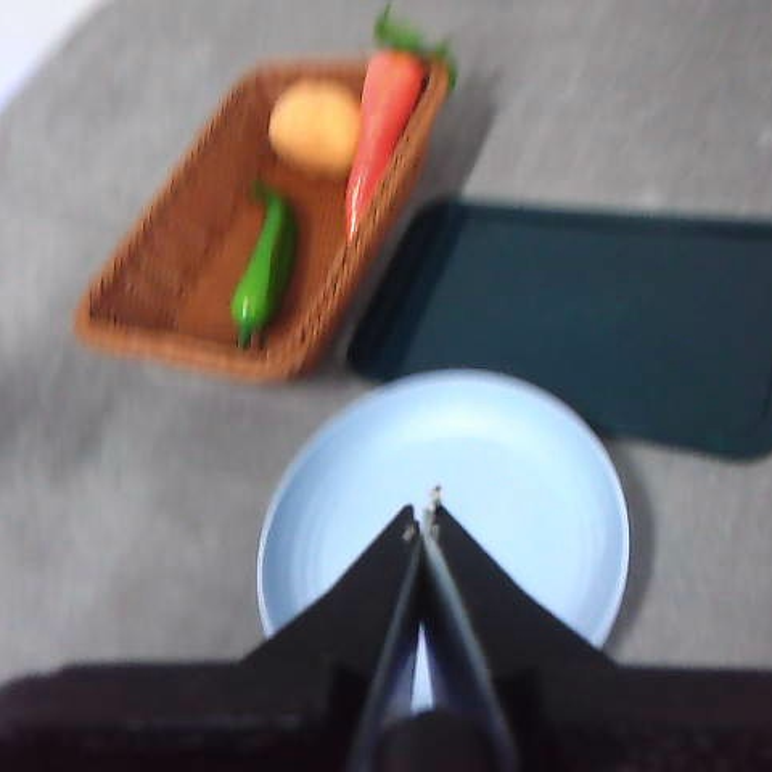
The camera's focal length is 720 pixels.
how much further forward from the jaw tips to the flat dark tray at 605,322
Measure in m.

The flat dark tray at 605,322: 0.318 m.

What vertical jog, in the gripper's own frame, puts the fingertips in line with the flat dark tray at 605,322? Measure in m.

It's 0.052 m down in the gripper's frame.

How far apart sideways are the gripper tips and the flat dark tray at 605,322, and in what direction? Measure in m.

It comes to 0.110 m right.

